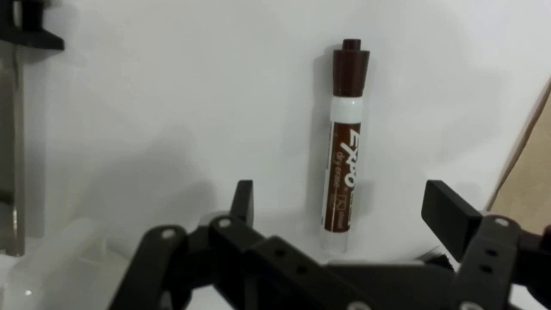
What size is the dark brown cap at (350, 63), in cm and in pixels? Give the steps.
Physical size ≈ 2.9 cm
Edge pixels: (350, 96), (351, 38)
Size in pixels = √((351 − 350)² + (96 − 38)²) = 58 px
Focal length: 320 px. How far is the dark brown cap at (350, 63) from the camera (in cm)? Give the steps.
Depth = focal length × physical size / size in pixels = 320 × 2.9 / 58 = 16.0 cm
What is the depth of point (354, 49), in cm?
16.0
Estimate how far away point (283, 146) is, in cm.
18.7
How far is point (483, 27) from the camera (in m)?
0.168
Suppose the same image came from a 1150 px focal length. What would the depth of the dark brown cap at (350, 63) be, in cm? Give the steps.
Depth = focal length × physical size / size in pixels = 1150 × 2.9 / 58 = 57.5 cm
